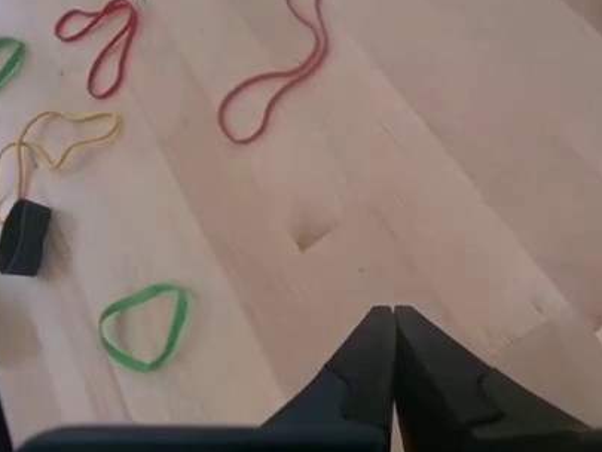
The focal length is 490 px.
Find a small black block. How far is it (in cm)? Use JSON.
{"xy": [21, 238], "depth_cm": 32.4}
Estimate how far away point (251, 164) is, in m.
0.292
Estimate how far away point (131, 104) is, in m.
0.338
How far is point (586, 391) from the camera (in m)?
0.207
